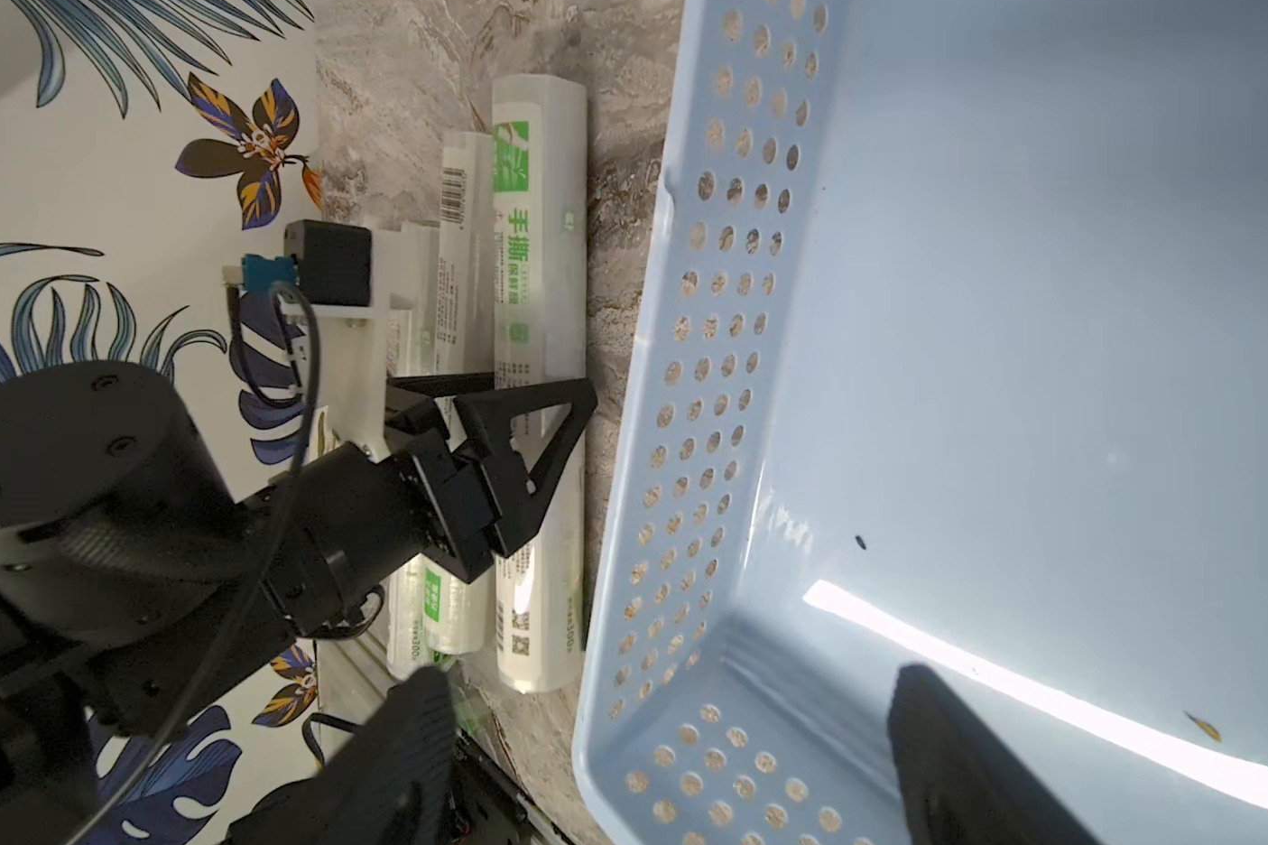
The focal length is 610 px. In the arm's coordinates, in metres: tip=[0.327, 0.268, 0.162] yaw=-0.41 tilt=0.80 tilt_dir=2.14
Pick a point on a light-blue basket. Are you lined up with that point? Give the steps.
Light-blue basket: at (1097, 394)
Spot straight below the gripper: (966, 499)
Offset right in the image ≈ 0.036 m
Offset up in the image ≈ 0.037 m
Image right, in the arm's axes = (cos(yaw), sin(yaw)) = (cos(-0.41), sin(-0.41)) = (0.917, -0.399)
Image up, in the arm's axes = (-sin(yaw), cos(yaw)) = (0.399, 0.917)
Move = offset right · image right + offset up · image up = 0.036 · (0.917, -0.399) + 0.037 · (0.399, 0.917) = (0.048, 0.020) m
New position = tip + move = (0.327, 0.268) + (0.048, 0.020) = (0.375, 0.288) m
Length of the move = √(0.048² + 0.020²) = 0.052 m
Lined up (within 0.02 m)? 0.052 ≥ 0.02, so no
